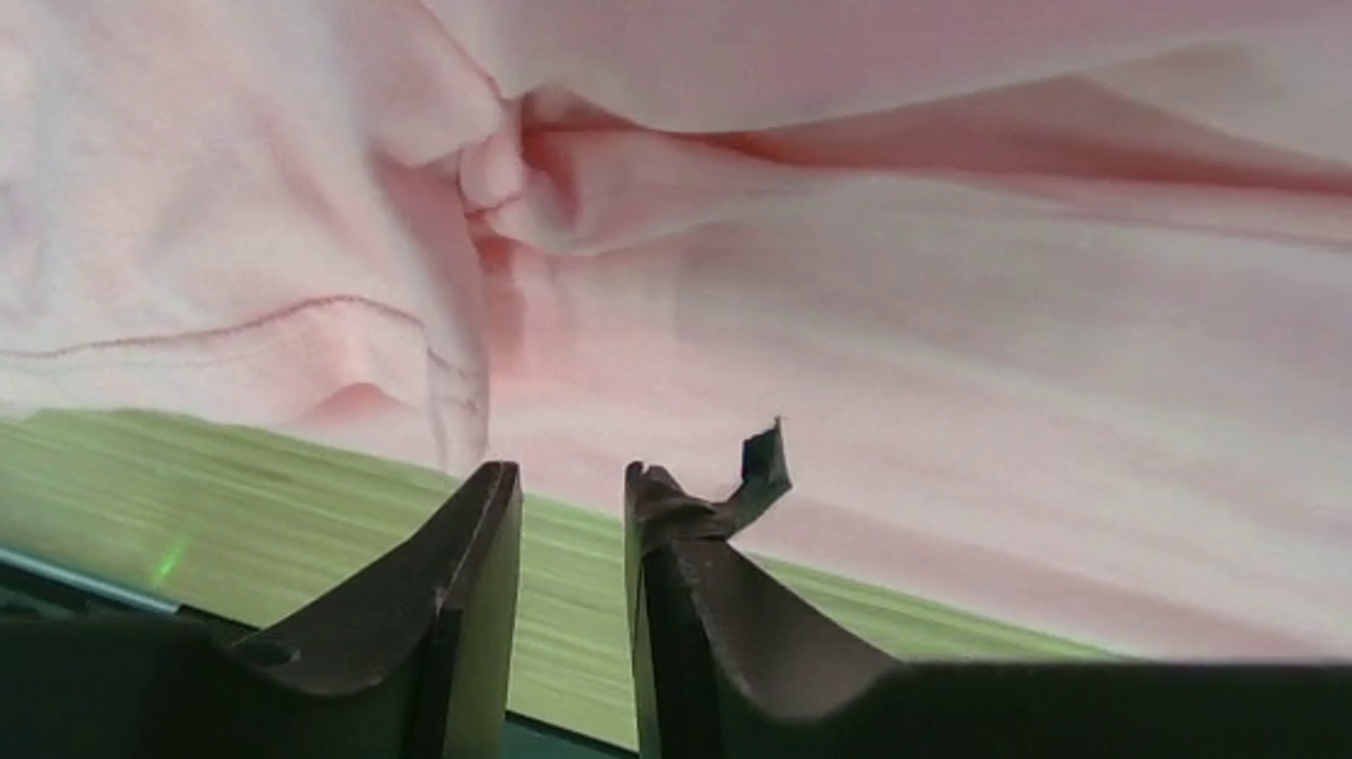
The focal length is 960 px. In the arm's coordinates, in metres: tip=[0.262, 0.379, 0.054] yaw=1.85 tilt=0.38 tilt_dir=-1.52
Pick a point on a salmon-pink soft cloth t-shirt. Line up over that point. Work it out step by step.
Salmon-pink soft cloth t-shirt: pixel (574, 133)
Where the gripper would land: (645, 329)
Error right in the picture: about -0.012 m
Error up in the picture: about 0.040 m
Picture right, in the arm's axes = (cos(yaw), sin(yaw)) = (cos(1.85), sin(1.85)) = (-0.276, 0.961)
Picture up, in the arm's axes = (-sin(yaw), cos(yaw)) = (-0.961, -0.276)
Move = error right * picture right + error up * picture up = -0.012 * (-0.276, 0.961) + 0.040 * (-0.961, -0.276) = (-0.035, -0.023) m
Goal = tip + move = (0.262, 0.379) + (-0.035, -0.023) = (0.227, 0.356) m
Length of the move = sqrt((-0.035)^2 + (-0.023)^2) = 0.042 m
Lined up before moving (within 0.02 m)? 0.042 >= 0.02, so no
